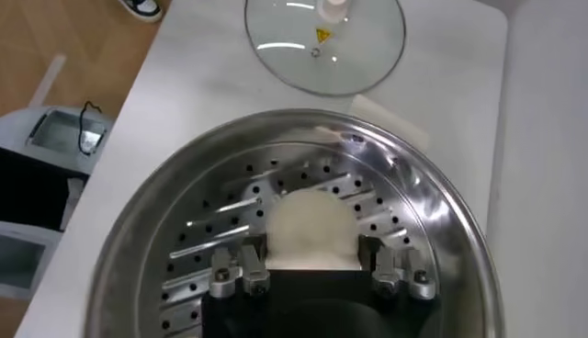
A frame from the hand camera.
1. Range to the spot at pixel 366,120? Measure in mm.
Roughly 259 millimeters.
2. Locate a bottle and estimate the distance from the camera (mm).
I can't see the bottle here.
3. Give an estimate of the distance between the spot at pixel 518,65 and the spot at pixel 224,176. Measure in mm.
Roughly 544 millimeters in a straight line.
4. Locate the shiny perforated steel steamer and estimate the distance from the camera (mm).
442,230, 264 millimeters
